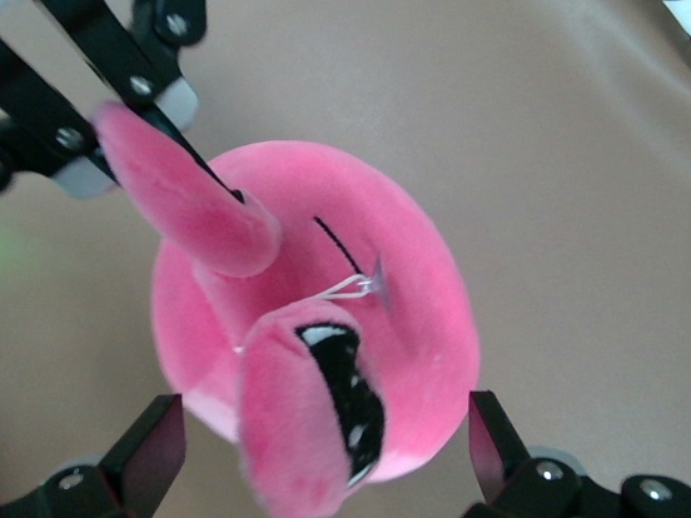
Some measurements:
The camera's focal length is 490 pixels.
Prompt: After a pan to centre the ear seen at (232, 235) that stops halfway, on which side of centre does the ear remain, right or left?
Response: Left.

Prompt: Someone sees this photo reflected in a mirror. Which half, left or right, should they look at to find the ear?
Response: Right.

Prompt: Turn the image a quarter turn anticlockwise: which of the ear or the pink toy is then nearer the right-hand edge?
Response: The pink toy.

